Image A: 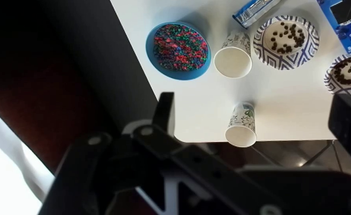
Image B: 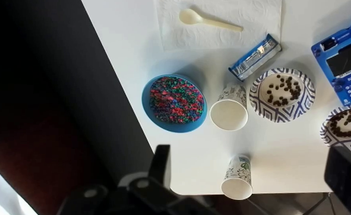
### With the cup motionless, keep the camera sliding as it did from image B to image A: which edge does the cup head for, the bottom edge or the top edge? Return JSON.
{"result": "the top edge"}

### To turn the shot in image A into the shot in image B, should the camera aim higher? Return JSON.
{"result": "yes"}

